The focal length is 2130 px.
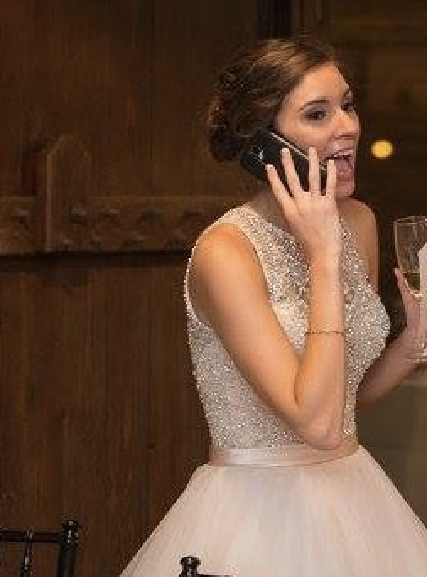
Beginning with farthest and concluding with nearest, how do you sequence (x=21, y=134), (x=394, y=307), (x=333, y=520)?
(x=394, y=307)
(x=21, y=134)
(x=333, y=520)

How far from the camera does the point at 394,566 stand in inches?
144

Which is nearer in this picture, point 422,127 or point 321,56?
point 321,56

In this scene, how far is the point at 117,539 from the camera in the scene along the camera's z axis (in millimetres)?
4575

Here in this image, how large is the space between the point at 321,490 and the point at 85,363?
98cm

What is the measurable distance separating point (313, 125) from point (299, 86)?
70 millimetres

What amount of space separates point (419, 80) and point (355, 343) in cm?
180

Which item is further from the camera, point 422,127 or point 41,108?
point 422,127

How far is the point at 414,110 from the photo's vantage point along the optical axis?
5419 millimetres

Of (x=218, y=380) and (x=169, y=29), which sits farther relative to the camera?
(x=169, y=29)

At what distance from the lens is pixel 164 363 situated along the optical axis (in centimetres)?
466

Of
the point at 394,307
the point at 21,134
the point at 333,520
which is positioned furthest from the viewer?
the point at 394,307

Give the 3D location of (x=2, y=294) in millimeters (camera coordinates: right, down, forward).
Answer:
(-429, 12, 4343)

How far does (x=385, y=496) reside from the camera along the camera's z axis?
12.2ft

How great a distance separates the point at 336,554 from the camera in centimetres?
359

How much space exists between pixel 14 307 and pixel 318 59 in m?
1.01

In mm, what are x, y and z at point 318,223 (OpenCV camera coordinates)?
(171, -106, 3476)

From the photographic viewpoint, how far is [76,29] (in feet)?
14.7

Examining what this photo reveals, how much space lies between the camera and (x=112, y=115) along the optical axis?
4.54 m

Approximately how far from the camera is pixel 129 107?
4.57 m

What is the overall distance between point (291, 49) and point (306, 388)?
637mm

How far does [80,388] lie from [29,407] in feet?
0.48

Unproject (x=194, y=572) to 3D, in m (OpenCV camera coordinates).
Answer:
(-0.03, 0.43, 3.20)
